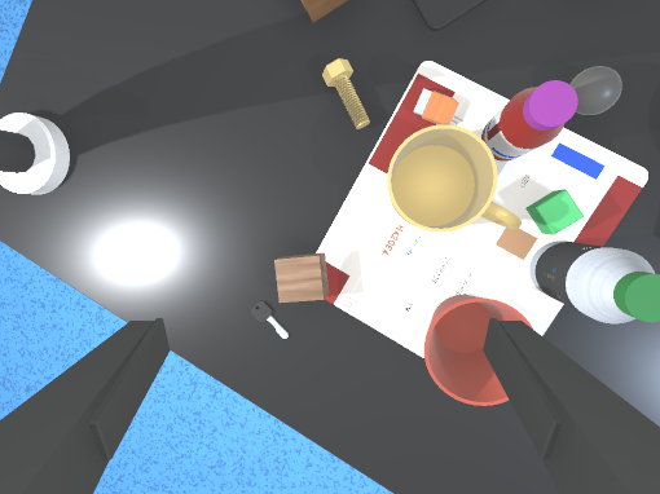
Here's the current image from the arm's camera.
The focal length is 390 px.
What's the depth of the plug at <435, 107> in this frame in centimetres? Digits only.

36.8

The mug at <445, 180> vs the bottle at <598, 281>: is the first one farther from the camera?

yes

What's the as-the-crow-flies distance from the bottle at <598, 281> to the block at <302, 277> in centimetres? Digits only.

24.0

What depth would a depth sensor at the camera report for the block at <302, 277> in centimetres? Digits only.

38.0

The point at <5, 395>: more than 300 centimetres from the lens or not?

no

